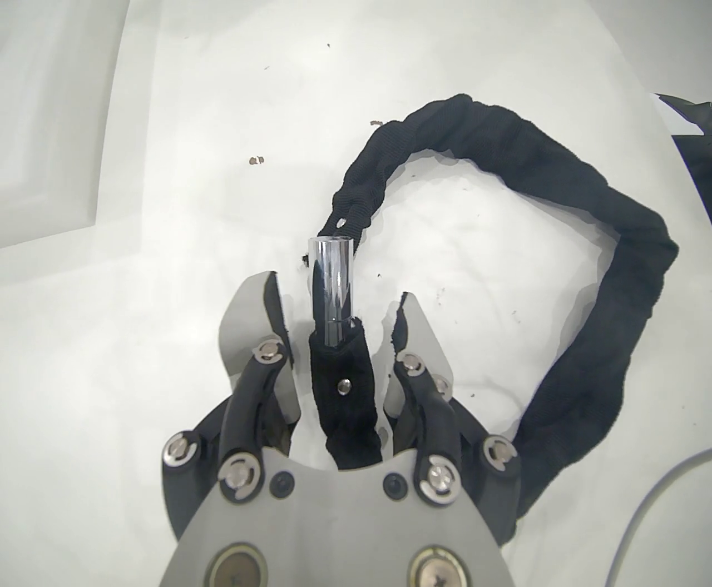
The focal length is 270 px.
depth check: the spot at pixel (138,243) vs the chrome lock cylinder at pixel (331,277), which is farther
That would be the spot at pixel (138,243).
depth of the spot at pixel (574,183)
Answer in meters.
Close to 0.139 meters.
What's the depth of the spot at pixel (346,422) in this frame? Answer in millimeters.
Maybe 117 millimeters.
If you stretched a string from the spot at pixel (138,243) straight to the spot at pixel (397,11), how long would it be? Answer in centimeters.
My estimate is 25.1 centimeters.
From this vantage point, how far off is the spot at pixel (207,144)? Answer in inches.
About 6.7 inches from the camera.
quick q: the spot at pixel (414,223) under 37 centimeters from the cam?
yes
